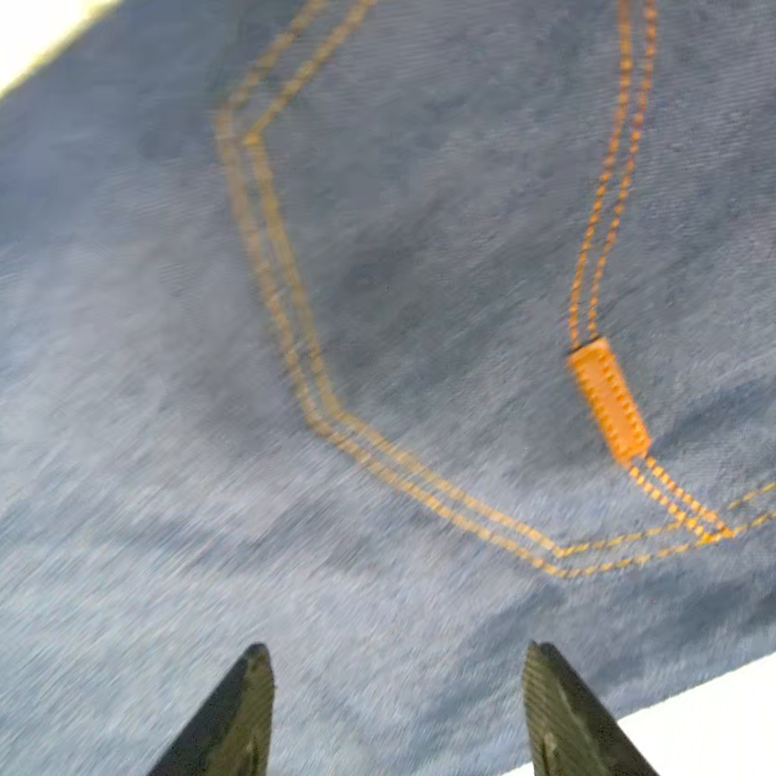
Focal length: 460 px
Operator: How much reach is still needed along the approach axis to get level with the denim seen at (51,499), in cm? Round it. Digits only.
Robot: 6
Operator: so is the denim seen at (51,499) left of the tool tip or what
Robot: Yes.
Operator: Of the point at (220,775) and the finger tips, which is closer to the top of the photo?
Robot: The finger tips.
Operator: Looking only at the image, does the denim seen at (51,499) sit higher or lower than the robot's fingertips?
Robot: Higher.
